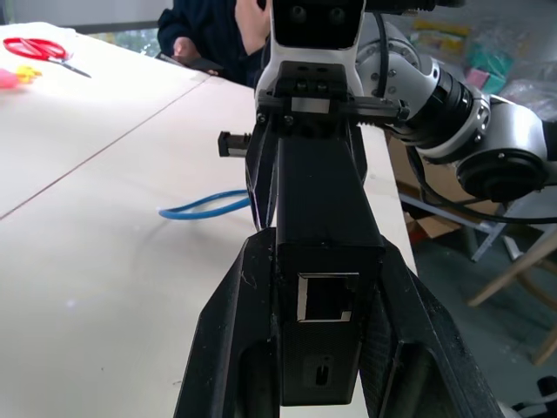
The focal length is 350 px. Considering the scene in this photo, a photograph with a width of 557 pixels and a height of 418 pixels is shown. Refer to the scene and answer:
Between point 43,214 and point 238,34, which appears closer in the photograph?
point 43,214

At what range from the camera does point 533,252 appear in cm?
118.6

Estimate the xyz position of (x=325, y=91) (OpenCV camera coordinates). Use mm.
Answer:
(21, -56, 156)

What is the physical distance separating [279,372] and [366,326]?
0.071ft

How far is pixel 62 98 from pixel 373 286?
0.538 metres

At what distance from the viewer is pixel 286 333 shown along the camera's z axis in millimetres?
74

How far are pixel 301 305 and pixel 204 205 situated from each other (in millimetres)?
296

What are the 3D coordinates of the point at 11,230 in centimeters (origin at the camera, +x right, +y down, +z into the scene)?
(-21.2, 1.4, 26.7)

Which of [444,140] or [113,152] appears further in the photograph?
[113,152]

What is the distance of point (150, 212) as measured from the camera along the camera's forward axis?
327 mm

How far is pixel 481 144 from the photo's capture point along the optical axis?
270mm

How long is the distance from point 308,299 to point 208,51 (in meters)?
0.997

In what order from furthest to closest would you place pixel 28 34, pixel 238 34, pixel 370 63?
pixel 238 34 → pixel 28 34 → pixel 370 63

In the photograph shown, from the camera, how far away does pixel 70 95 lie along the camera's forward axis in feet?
1.581

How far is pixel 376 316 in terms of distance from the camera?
0.069 metres

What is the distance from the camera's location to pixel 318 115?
0.525ft

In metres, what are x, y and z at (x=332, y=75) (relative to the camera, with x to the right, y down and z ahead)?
(0.025, -0.065, 0.161)

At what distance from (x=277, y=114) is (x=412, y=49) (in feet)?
0.475

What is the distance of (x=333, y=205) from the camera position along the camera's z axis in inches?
3.08

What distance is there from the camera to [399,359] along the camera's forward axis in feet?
0.195

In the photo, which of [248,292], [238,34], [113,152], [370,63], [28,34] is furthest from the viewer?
[238,34]

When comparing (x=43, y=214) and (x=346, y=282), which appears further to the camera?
(x=43, y=214)

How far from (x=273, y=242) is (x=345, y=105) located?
10.4 cm
